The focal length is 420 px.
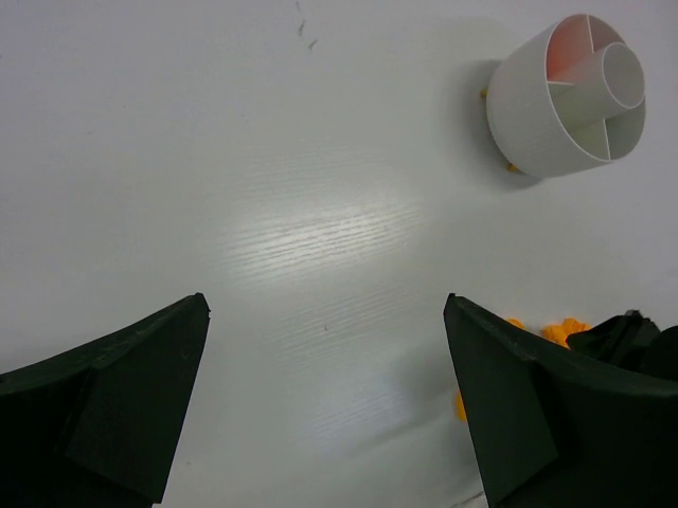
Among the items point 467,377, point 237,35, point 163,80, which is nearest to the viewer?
point 467,377

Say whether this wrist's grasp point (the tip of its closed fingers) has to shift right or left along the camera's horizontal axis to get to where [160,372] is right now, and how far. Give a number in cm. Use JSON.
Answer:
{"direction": "left", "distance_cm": 4.3}

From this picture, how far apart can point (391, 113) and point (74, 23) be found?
0.268m

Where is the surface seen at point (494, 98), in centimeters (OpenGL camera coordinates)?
(15.6, 16.1, -42.6)

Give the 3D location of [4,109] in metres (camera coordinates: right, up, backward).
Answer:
(-0.230, 0.099, -0.280)

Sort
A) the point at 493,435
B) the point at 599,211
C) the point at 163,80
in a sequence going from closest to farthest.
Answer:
the point at 493,435
the point at 163,80
the point at 599,211

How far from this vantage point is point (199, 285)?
320 millimetres

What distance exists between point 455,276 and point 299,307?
0.549 ft

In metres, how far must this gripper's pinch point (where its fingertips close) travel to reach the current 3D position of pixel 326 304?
0.213

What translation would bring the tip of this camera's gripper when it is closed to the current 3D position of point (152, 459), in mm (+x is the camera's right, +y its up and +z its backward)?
(-43, -35, 42)

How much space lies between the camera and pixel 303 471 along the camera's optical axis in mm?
339

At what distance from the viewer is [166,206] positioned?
0.315 meters

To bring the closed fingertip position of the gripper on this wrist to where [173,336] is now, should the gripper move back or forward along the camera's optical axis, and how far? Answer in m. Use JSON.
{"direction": "back", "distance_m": 0.029}

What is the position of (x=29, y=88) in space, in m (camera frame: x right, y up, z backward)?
(-0.219, 0.116, -0.286)

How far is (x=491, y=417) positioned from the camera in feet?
0.351

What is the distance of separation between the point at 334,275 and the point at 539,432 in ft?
0.950

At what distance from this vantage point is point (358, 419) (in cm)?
36.3

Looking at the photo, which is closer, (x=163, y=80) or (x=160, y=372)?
(x=160, y=372)

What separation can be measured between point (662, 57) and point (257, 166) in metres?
0.647

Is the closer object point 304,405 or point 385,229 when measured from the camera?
point 304,405

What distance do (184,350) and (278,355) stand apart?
8.53 inches

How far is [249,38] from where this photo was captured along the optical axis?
355 millimetres

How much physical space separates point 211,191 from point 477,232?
27.0 centimetres

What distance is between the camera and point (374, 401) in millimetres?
371

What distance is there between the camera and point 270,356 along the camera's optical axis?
33.7 centimetres

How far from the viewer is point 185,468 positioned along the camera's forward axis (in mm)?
304
